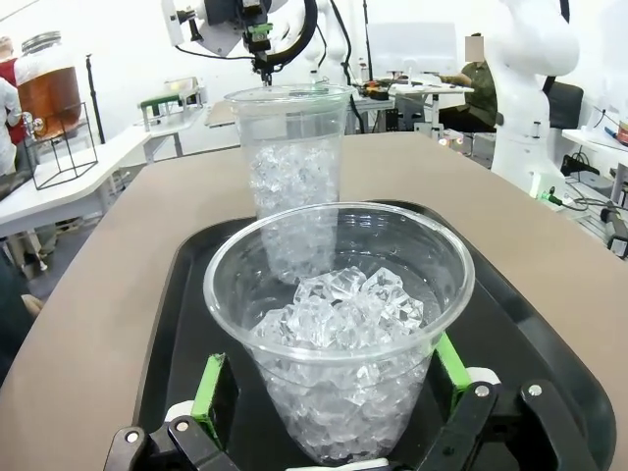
**Question:** Which has the larger depth value, the surface at <124, 145> or the surface at <581, 206>?
**Answer:** the surface at <124, 145>

**Question:** Does the surface at <381, 247> lie beyond 3 inches of the camera?
**Answer:** yes

**Question:** Which of the surface at <80, 54> and the surface at <184, 351> is at the front, depth-wise?
**Answer:** the surface at <184, 351>

**Question:** Judge whether the surface at <427, 40> lies more than 40 inches away from the camera.
**Answer:** yes

**Question:** Please estimate how far the surface at <581, 206> lies from the surface at <381, 247>.
**Answer:** approx. 30.1 inches

**Question:** Measure how far the surface at <427, 40> and the surface at <70, 15> are from each other.
**Answer:** approx. 135.8 inches

